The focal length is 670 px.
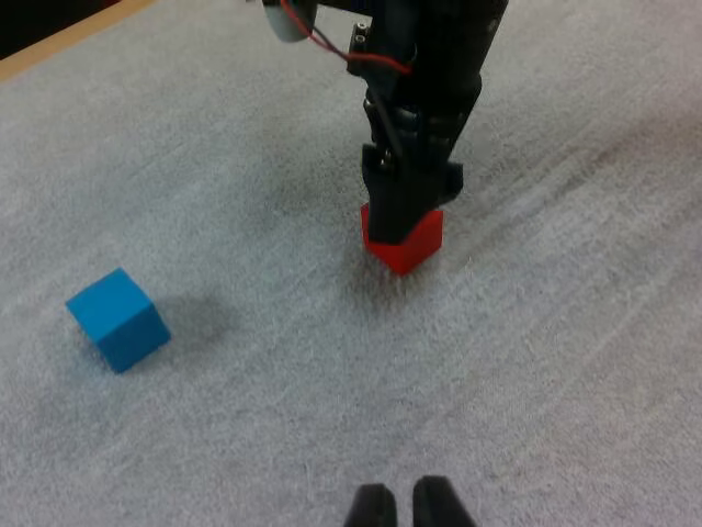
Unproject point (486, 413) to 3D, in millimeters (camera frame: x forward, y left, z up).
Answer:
(373, -67, -77)

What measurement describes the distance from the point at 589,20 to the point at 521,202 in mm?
246

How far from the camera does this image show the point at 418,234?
0.426 metres

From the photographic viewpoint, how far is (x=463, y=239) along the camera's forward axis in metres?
0.456

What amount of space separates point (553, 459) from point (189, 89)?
43.5 centimetres

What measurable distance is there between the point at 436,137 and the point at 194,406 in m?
0.205

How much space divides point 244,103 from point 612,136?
301mm

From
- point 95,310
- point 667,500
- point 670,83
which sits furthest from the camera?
point 670,83

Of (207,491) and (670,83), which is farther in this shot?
(670,83)

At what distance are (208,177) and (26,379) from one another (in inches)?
7.64

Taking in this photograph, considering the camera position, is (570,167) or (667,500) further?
(570,167)

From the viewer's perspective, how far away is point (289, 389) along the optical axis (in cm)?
39.2

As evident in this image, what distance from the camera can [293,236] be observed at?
1.541 feet

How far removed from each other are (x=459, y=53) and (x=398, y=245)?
0.135 m

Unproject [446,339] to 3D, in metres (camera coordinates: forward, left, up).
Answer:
(0.405, -0.049, -0.039)

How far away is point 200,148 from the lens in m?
0.539

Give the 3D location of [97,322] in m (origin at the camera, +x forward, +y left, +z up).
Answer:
(0.391, 0.156, -0.027)

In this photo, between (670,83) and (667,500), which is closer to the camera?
(667,500)

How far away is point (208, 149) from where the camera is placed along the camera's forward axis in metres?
0.537

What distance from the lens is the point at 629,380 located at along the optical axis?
1.249ft

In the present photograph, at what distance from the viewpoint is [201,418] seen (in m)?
0.385

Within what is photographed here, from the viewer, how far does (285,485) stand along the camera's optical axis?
35.6 centimetres

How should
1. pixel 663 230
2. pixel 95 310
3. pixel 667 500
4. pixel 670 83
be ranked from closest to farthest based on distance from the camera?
pixel 667 500, pixel 95 310, pixel 663 230, pixel 670 83
